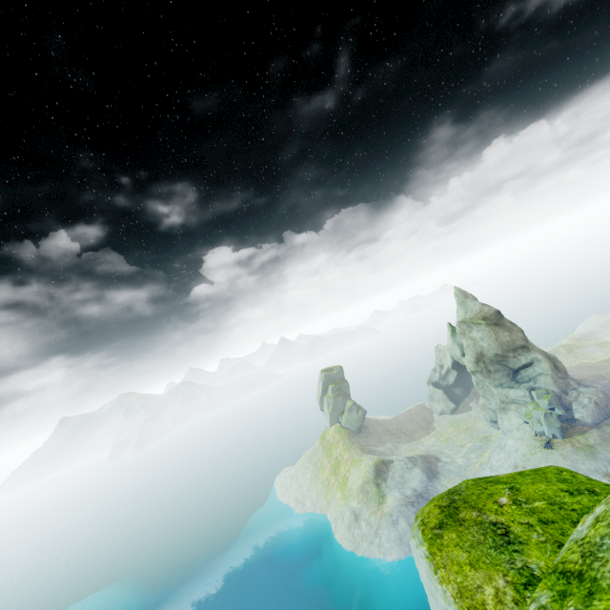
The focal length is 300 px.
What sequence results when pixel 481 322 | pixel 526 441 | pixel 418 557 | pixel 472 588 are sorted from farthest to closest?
pixel 481 322 → pixel 526 441 → pixel 418 557 → pixel 472 588

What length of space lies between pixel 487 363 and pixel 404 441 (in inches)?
1120

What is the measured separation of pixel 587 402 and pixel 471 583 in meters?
70.1

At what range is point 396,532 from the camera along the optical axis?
50.0 metres

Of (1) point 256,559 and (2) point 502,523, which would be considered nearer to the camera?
(2) point 502,523

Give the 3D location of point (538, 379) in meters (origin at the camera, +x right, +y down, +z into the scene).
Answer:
(43.29, 13.90, 56.66)

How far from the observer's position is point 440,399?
78.0 metres

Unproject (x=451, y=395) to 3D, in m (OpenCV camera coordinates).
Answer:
(37.39, 23.02, 77.94)

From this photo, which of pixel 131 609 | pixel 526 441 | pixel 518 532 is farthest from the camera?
pixel 131 609

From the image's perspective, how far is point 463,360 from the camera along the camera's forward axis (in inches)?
2574

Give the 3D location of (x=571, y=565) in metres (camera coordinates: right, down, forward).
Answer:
(0.70, 0.69, 0.80)

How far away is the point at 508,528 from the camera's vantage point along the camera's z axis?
1871mm

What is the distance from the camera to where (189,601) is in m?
64.5

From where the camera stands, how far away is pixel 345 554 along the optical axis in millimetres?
53656

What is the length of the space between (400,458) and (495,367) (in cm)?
2655

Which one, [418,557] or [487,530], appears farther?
[418,557]

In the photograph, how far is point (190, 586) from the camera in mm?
69000

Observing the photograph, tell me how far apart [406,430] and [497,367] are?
95.9ft

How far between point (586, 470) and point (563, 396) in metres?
13.4

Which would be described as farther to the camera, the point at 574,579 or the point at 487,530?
the point at 487,530

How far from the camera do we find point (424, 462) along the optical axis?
60906 millimetres

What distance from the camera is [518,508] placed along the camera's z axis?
1.97 m

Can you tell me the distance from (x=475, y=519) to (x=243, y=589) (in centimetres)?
8550
